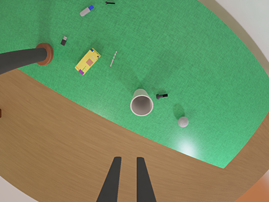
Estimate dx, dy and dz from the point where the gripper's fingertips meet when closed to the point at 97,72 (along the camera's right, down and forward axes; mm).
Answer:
(-129, -154, 360)

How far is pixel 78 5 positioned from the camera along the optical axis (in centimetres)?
38.8

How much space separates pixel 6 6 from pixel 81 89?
580 mm

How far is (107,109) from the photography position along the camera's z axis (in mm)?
533

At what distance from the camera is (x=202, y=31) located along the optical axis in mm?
424

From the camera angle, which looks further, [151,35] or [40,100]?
[40,100]

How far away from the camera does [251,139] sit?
5.940 feet

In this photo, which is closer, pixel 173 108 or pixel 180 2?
pixel 180 2

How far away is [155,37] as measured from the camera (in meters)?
0.438

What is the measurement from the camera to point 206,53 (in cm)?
45.4

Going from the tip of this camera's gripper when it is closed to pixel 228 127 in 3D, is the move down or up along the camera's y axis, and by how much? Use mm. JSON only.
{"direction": "down", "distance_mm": 79}

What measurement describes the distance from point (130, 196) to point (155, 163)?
1.054m

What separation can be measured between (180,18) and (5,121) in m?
2.777

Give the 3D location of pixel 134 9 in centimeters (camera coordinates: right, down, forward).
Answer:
(0.1, -30.7, 40.2)

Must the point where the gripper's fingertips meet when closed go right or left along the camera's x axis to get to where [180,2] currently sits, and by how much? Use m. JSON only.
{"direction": "right", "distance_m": 0.166}

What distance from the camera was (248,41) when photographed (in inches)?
19.80

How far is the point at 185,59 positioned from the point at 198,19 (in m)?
0.163

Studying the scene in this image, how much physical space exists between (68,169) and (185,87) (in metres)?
2.295

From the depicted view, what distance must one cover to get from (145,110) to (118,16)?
326mm

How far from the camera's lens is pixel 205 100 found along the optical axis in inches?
20.47

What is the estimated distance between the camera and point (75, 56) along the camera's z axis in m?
0.458

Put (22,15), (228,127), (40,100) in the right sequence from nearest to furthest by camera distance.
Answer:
(22,15) < (228,127) < (40,100)

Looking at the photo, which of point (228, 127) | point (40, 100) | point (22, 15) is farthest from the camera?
point (40, 100)

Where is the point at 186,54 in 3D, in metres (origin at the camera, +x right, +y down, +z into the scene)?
(0.185, -0.166, 0.457)

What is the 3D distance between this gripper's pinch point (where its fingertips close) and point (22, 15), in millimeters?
679

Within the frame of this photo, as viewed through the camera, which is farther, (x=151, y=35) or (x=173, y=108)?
(x=173, y=108)

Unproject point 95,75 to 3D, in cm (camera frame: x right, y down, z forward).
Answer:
(-14.0, -9.3, 48.4)
